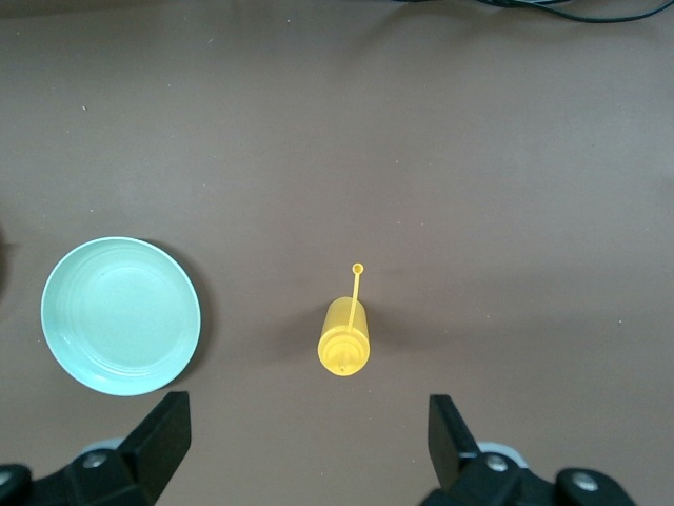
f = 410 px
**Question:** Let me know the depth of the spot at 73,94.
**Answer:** 49.8 cm

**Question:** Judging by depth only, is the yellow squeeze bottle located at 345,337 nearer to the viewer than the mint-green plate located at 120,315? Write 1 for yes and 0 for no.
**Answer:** 1

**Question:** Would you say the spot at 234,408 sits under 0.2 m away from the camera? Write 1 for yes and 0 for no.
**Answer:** 0

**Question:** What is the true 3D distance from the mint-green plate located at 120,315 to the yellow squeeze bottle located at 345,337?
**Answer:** 32.2 cm

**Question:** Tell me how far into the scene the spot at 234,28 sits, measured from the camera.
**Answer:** 48.5 cm

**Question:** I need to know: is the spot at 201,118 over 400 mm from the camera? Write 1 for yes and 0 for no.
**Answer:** 1

